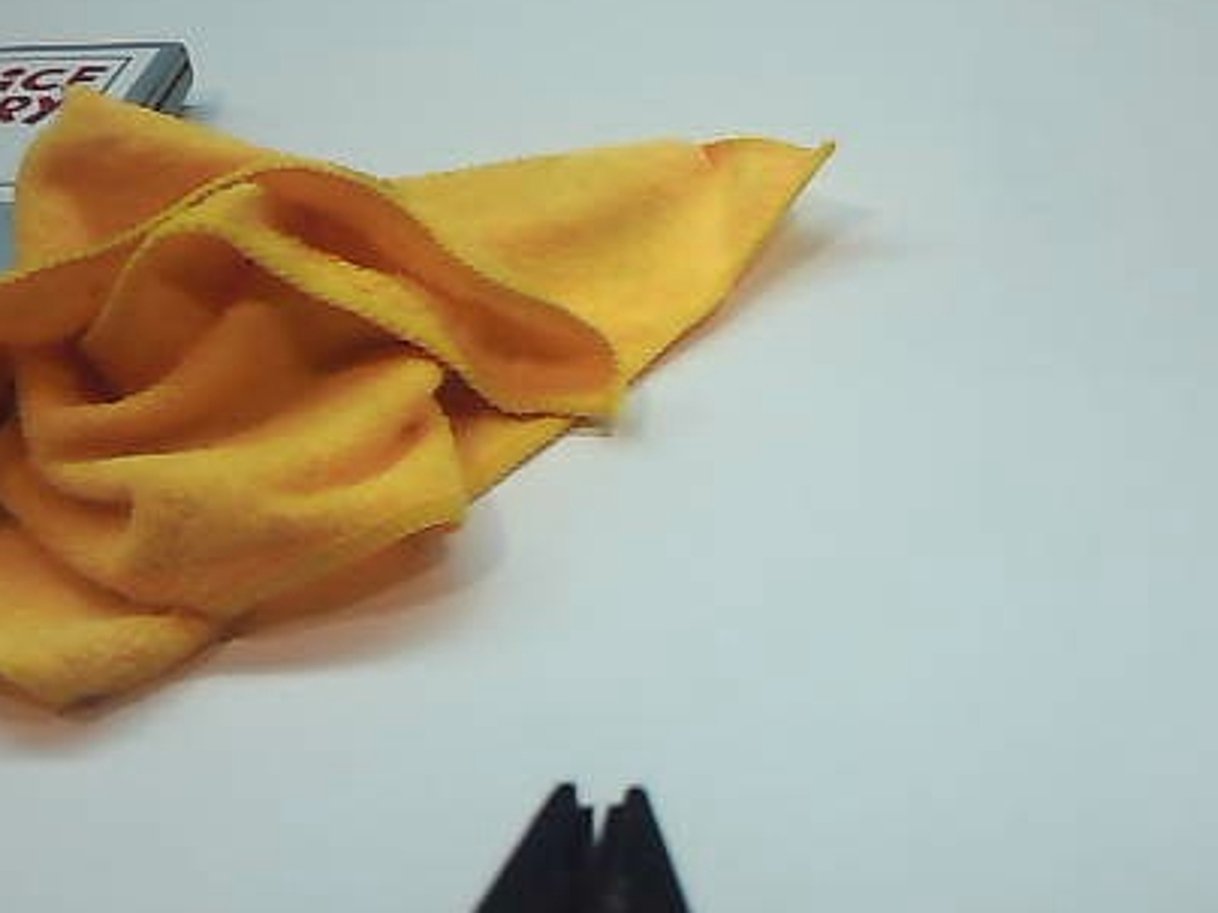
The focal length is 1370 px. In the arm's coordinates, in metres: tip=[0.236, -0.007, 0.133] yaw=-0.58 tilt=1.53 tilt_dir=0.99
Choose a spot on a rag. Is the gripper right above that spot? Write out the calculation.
Rag: at (266, 384)
Spot straight below the gripper: below the image
Offset right in the image ≈ -0.094 m
Offset up in the image ≈ 0.169 m
Image right, in the arm's axes = (cos(yaw), sin(yaw)) = (cos(-0.58), sin(-0.58)) = (0.836, -0.548)
Image up, in the arm's axes = (-sin(yaw), cos(yaw)) = (0.548, 0.836)
Move = offset right * image right + offset up * image up = -0.094 * (0.836, -0.548) + 0.169 * (0.548, 0.836) = (0.014, 0.193) m
Goal = tip + move = (0.236, -0.007) + (0.014, 0.193) = (0.250, 0.186) m
Length of the move = sqrt(0.014^2 + 0.193^2) = 0.194 m
Lined up (within 0.02 m)? 0.194 >= 0.02, so no
